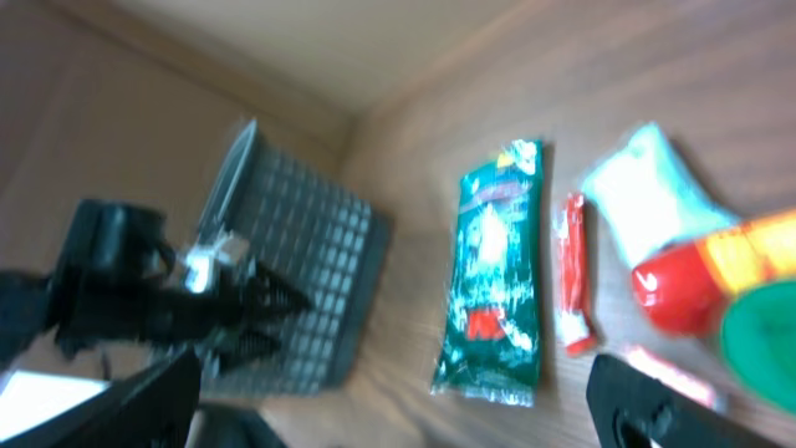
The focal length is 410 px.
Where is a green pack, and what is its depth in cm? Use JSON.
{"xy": [488, 365], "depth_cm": 41.9}
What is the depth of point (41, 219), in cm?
76.8
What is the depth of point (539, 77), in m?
0.532
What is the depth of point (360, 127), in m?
1.049
